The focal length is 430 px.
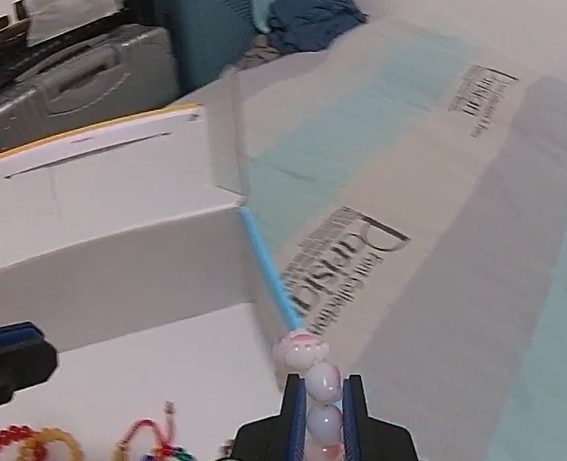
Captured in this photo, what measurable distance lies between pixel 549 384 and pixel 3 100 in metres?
0.903

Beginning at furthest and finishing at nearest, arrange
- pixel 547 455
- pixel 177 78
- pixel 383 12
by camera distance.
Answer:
pixel 383 12, pixel 177 78, pixel 547 455

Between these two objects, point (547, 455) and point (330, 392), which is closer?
point (330, 392)

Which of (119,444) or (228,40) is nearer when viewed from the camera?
(119,444)

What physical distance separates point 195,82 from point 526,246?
771mm

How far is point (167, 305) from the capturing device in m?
0.407

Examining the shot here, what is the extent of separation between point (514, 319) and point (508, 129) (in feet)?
1.463

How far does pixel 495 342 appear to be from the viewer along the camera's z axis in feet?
1.266

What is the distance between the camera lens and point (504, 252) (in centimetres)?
48.4

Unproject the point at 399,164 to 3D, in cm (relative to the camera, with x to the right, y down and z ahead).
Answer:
(17.3, -10.1, 63.0)

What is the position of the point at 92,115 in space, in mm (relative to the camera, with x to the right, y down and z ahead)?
(-375, -230, 766)

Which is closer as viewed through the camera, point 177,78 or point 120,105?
point 120,105

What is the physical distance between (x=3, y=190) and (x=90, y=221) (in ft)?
0.458

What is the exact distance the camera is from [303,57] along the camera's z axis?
96.7cm

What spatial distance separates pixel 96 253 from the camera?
0.348 m

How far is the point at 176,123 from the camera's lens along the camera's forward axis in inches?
22.05

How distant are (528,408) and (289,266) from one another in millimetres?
291

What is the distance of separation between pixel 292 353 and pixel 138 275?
280 mm

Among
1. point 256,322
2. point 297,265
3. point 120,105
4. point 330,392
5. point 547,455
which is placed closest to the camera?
point 330,392

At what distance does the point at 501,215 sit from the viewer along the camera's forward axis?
0.538 metres

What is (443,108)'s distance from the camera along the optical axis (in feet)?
2.491

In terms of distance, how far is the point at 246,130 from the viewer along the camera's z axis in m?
0.716

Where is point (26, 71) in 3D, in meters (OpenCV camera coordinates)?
(-0.502, -0.320, 0.693)
